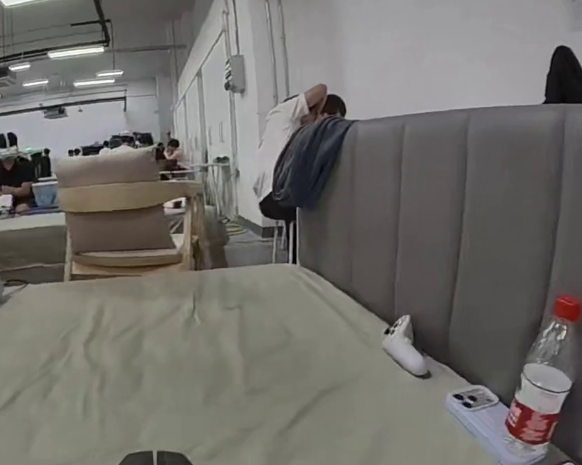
**Give me the range from the camera to point (219, 120). [metres]**
5.23 m from the camera.

**Depth estimate for point (425, 91), please. [metres]**
The depth is 2.38 m.

**Is point (366, 419) less than 0.2 m out from the lens? (yes/no)**
No

**How far back from the lens is point (61, 215)? [metres]**
It's 2.18 m away.

**Measure how far point (366, 419) and point (61, 215) are from each other. [metres]**
They're about 2.32 m apart.

**For this image, determine the depth of point (436, 152). [metres]**
It's 0.61 m away.

**What is the distance between the camera and point (404, 79)? [metres]**
The camera is 2.56 m from point (404, 79).

